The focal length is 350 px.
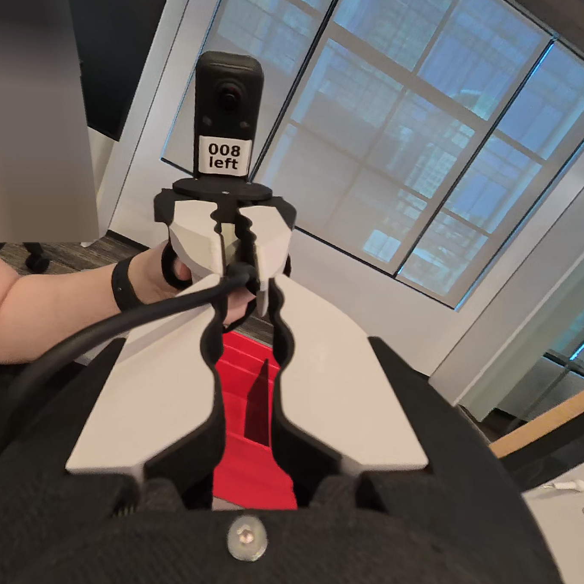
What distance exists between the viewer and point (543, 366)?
12.355 feet

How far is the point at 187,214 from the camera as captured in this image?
0.636 ft

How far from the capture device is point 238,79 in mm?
225

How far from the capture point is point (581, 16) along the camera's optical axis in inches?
104.34

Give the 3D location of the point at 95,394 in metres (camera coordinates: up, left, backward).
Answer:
(-0.023, 0.045, -0.072)

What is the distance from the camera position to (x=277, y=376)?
8.3 centimetres

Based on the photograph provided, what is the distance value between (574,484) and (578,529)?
3.9 cm

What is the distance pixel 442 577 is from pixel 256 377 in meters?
0.52

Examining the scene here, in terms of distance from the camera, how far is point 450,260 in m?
3.34

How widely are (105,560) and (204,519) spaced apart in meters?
0.01

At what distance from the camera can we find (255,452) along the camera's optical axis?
13.55 inches

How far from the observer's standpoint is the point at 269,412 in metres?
0.42

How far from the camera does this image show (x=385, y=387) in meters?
0.08

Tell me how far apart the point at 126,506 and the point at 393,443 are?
0.05 meters

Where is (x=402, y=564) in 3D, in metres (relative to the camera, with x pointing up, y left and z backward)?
(-0.038, -0.015, -0.049)

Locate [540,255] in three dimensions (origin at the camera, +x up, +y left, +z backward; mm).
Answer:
(303, -2068, -3231)

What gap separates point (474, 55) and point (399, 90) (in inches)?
22.38

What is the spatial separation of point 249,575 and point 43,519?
0.114ft
